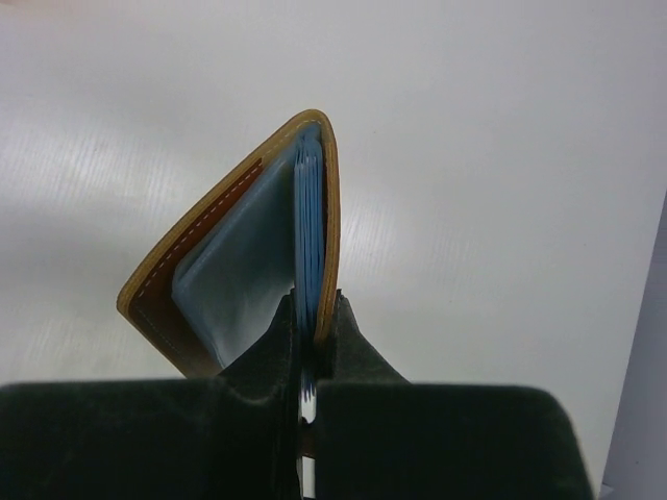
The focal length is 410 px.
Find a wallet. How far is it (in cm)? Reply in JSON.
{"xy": [257, 240], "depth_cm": 12.6}
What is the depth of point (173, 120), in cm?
35.8
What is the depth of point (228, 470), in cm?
4.2
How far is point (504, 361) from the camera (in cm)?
43.2
